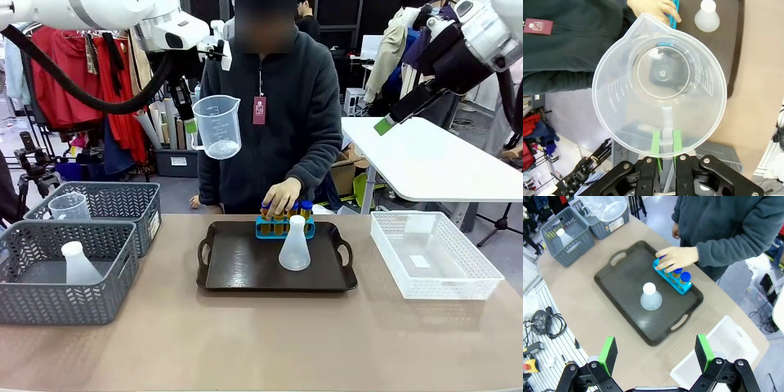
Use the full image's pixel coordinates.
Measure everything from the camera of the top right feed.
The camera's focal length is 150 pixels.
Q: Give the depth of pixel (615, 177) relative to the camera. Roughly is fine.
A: It's 0.09 m away.
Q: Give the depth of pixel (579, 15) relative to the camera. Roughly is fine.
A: It's 0.36 m away.
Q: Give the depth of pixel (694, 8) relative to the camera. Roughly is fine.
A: It's 0.43 m away.
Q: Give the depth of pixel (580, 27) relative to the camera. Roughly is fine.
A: It's 0.39 m away.
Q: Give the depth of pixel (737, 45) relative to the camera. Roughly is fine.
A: It's 0.40 m away.
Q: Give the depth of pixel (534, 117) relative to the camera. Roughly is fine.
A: It's 1.90 m away.
